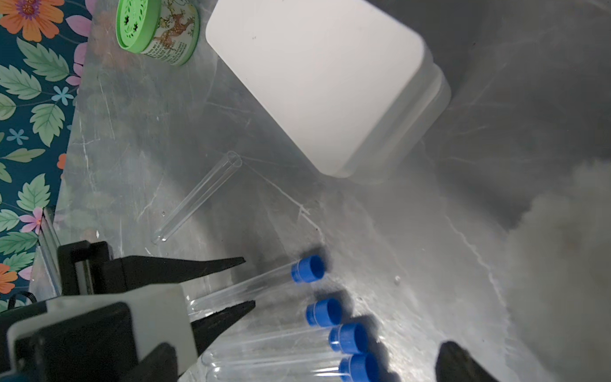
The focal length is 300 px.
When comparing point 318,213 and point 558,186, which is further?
point 318,213

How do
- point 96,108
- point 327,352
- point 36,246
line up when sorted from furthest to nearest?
point 36,246 → point 96,108 → point 327,352

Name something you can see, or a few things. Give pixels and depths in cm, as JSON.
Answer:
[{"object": "white rounded-corner plastic box", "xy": [315, 51], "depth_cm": 14.2}, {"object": "bare open-mouthed tube", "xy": [201, 197], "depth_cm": 28.0}]

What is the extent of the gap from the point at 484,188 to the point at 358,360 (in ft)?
0.36

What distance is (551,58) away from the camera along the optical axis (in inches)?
5.28

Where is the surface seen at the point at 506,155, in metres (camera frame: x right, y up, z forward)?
(0.094, 0.015, 0.142)

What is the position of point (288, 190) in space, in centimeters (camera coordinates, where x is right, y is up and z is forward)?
(-1.3, 0.0, 21.8)

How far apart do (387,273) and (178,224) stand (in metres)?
0.22

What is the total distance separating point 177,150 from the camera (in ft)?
1.01

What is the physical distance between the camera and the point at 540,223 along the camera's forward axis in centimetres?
13.3

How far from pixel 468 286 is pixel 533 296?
25 mm

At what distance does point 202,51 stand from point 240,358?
26.6cm

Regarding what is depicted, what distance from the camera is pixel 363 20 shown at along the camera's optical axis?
0.426ft

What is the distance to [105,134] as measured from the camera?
1.402 ft

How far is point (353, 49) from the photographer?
0.13 m

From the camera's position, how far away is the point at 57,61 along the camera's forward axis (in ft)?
1.71

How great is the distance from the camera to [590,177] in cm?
12.5

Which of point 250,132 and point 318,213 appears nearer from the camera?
point 318,213
